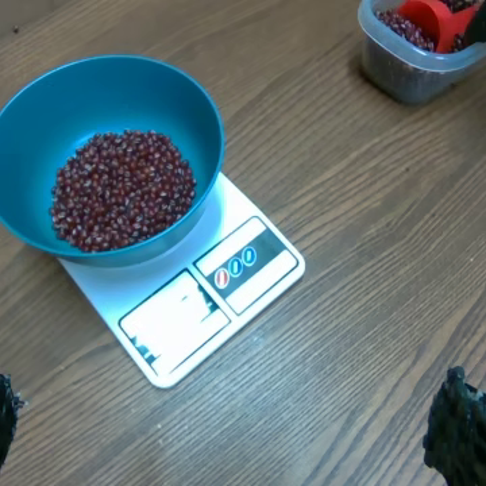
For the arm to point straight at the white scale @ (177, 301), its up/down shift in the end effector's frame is 12 cm down.
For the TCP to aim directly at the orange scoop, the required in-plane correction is 19 cm to the right and 8 cm up.
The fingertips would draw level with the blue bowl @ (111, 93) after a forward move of 30 cm.
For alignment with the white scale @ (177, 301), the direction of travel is left.
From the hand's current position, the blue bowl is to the left.
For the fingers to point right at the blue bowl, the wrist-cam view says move up.
